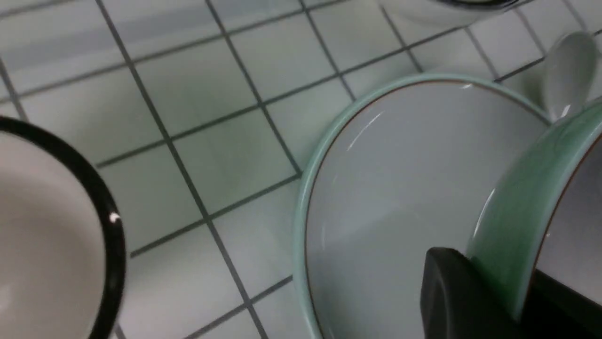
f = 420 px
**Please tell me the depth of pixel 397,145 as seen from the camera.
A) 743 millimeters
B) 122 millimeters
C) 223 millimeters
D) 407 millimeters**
C

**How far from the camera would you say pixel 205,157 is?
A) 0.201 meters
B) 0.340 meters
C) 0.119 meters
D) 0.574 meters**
A

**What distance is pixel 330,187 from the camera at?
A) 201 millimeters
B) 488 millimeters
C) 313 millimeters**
A

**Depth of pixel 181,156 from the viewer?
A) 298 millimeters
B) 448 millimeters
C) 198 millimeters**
C

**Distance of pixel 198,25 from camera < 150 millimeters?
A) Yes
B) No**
B

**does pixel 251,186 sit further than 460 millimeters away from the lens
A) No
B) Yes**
A

